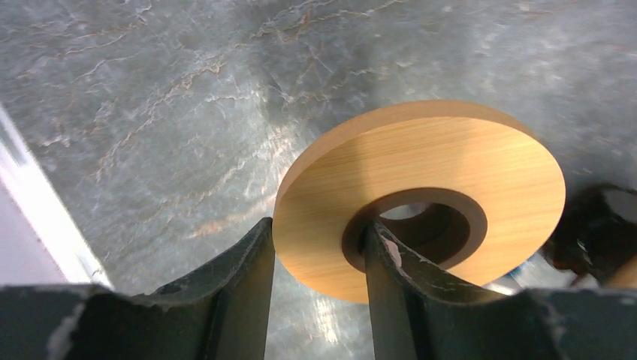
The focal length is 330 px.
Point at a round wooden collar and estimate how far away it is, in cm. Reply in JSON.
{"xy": [441, 151], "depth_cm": 11.0}
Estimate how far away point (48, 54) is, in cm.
21.0
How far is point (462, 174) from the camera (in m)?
0.117
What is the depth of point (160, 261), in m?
0.288
